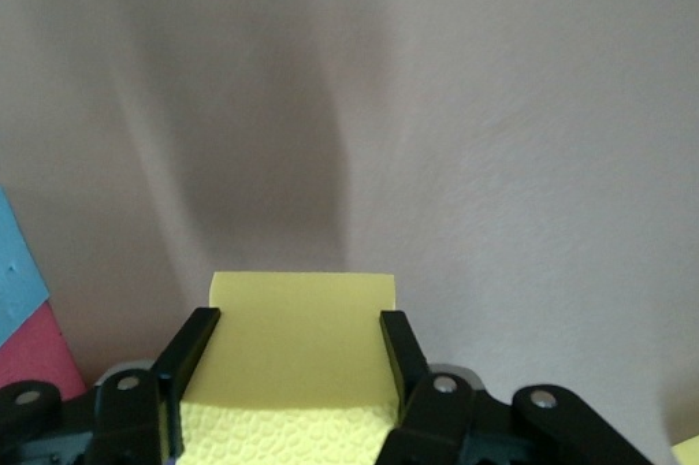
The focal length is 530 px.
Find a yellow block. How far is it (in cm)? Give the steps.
Pixel: (290, 395)
Opposite edges: (194, 374), (390, 374)
Span in pixels = 390 - 194 = 196 px
Real span ≈ 5.0 cm
Distance = focal length · real span / span in pixels = 530 · 5.0 / 196 = 13.5 cm
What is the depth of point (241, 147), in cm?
23.1
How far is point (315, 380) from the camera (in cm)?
13.3
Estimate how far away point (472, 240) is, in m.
0.24
